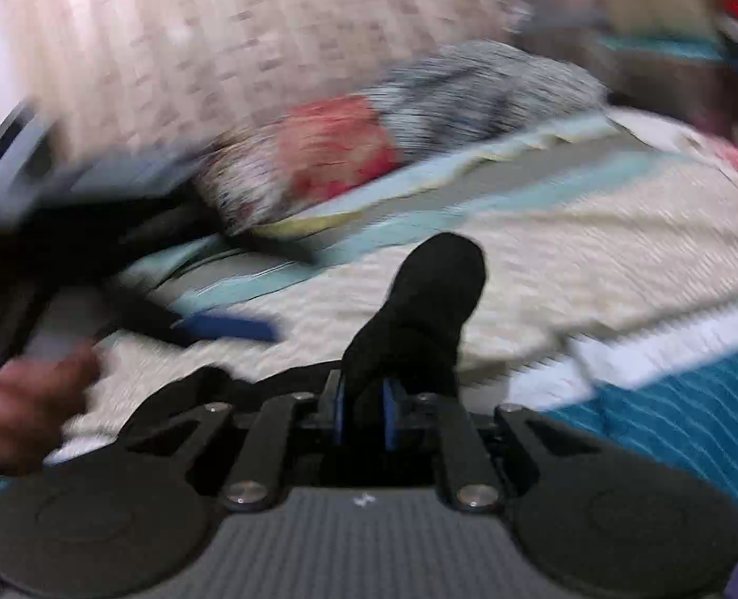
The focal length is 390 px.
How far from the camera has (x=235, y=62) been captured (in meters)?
1.233

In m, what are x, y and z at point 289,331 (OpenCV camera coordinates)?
(-0.074, 0.030, 0.363)

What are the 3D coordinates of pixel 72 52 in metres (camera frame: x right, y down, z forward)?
(-1.405, -1.162, 1.164)

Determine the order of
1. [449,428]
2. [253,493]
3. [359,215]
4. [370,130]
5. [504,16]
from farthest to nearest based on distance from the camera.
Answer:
[504,16], [370,130], [359,215], [449,428], [253,493]

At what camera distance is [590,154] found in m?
0.423

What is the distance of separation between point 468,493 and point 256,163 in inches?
32.50

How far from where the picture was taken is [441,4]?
1040mm

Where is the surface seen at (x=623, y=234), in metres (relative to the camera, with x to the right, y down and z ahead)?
(0.206, -0.051, 0.266)

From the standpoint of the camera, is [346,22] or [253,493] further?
[346,22]

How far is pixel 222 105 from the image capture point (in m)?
1.337

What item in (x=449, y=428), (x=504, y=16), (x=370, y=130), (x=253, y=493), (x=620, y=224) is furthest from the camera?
(x=504, y=16)

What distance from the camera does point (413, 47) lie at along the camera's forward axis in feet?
3.783

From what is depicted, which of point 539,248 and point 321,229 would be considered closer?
point 539,248

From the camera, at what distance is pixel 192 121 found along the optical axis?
1391mm

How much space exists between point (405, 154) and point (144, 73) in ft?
4.504

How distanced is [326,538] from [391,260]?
34.8cm

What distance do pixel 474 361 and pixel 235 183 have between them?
725 millimetres

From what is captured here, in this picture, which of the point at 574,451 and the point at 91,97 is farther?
the point at 91,97

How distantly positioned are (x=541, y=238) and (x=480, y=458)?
0.288m

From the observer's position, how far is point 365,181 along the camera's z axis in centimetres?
72.6

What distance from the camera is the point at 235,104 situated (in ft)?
4.372

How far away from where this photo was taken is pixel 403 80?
69.2 cm

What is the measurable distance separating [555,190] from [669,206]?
5.35 inches
